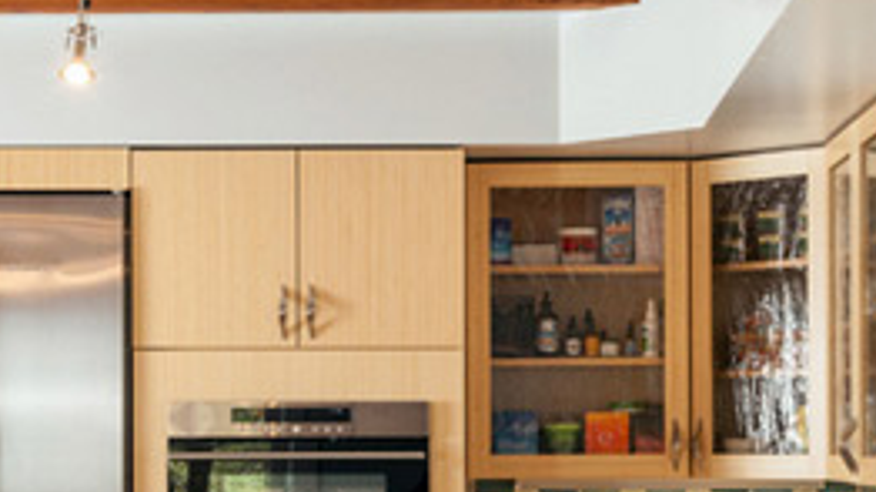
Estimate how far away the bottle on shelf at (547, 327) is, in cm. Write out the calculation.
Edge pixels: (546, 291), (545, 356)
Actual size ~ 15.7 cm
Size in the image = sqrt((546 - 545)**2 + (356 - 291)**2) = 65 px
Focal length ~ 2080 px
Distance = focal length * actual size / size in the image = 2080 * 15.7 / 65 = 502.4 cm
